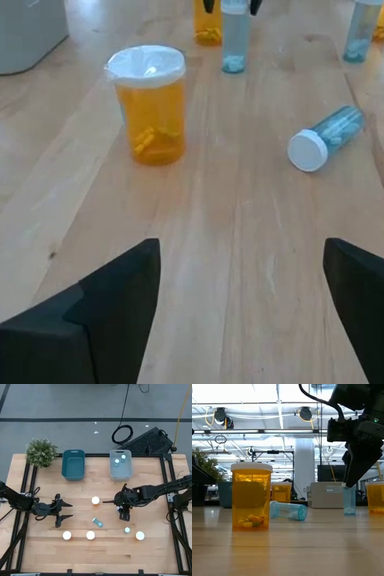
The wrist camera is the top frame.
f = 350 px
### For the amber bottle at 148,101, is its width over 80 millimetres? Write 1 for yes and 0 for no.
0

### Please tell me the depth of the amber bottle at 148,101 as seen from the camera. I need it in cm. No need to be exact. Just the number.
20

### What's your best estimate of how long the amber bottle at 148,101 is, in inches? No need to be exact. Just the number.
3

